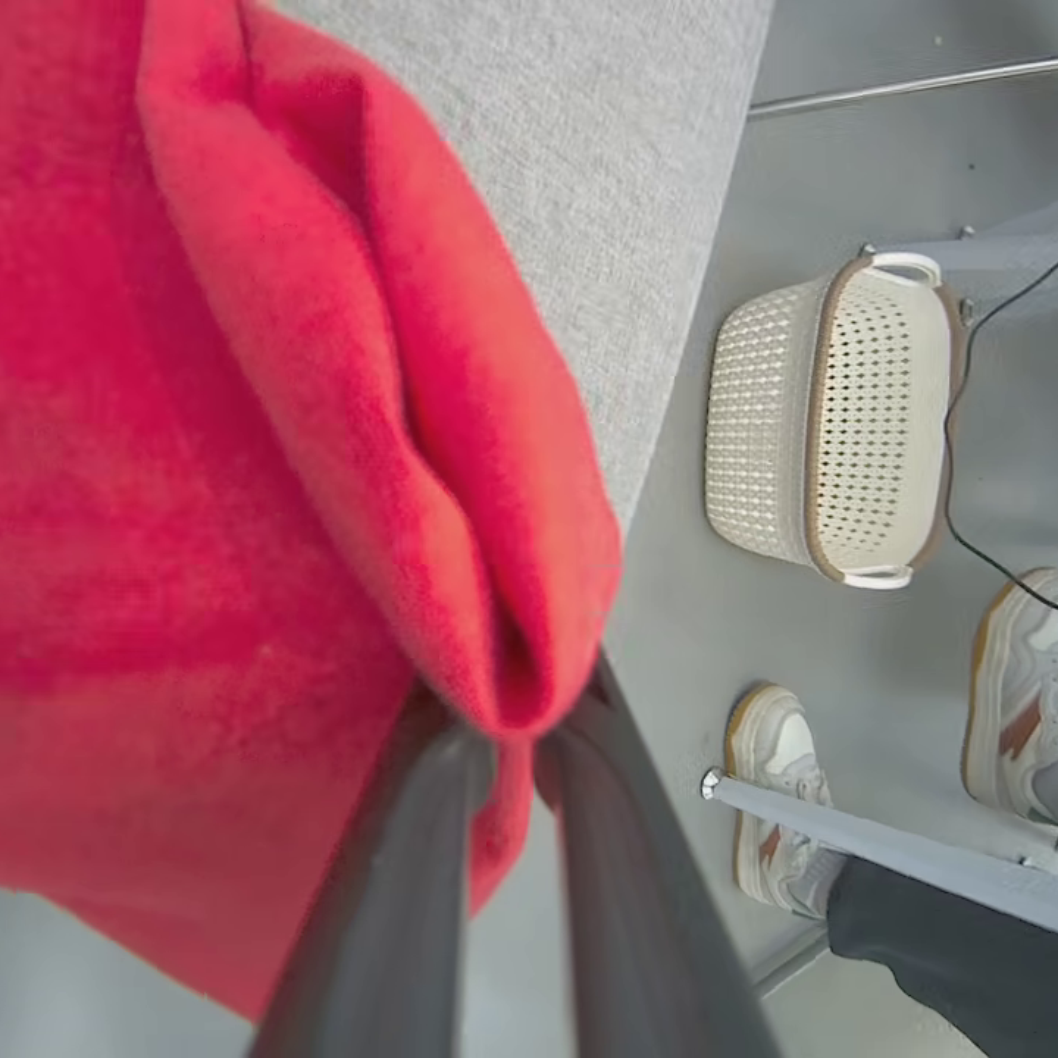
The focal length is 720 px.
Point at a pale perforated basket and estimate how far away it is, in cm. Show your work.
Position in the image: (783, 401)
Edges: (815, 569), (843, 269)
Size in pixels = √((843 - 815)² + (569 - 269)²) = 301 px
Actual size ≈ 32.3 cm
Depth = focal length × actual size / size in pixels = 720 × 32.3 / 301 = 77.3 cm
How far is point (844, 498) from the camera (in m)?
0.799
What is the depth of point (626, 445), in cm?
22.0
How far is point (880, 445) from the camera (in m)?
0.812
